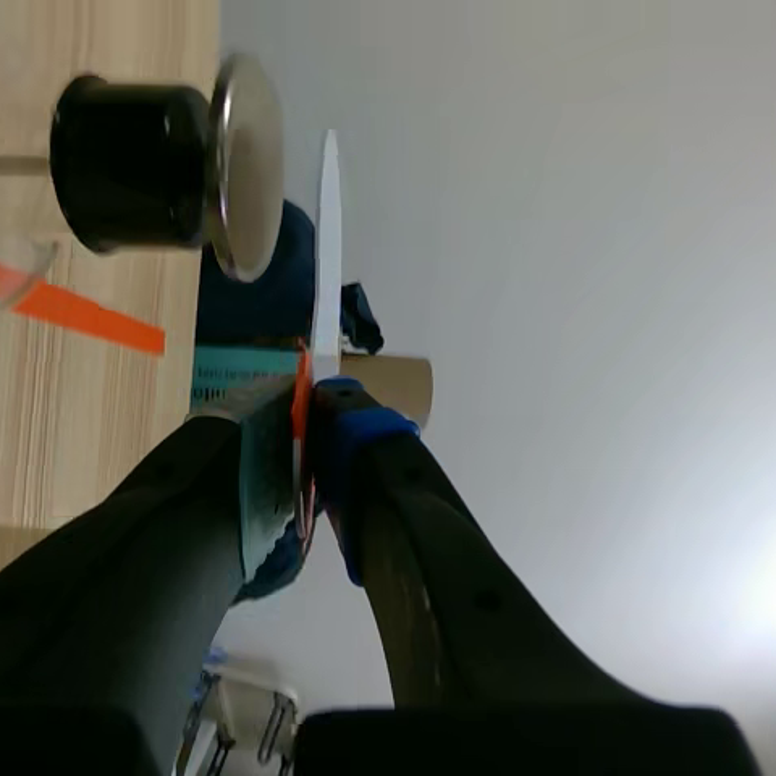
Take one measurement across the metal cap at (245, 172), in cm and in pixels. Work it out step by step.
True size ≈ 4.6 cm
Edges: (241, 280), (251, 55)
Apparent size = √((251 - 241)² + (280 - 55)²) = 225 px
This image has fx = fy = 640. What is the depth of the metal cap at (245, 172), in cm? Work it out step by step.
Depth = focal length · true size / apparent size = 640 · 4.6 / 225 = 13.1 cm
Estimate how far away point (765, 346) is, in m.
1.086
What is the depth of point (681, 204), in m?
0.969
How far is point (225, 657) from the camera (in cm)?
200.0
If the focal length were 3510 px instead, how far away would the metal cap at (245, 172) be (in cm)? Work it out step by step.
Depth = focal length · true size / apparent size = 3510 · 4.6 / 225 = 71.8 cm
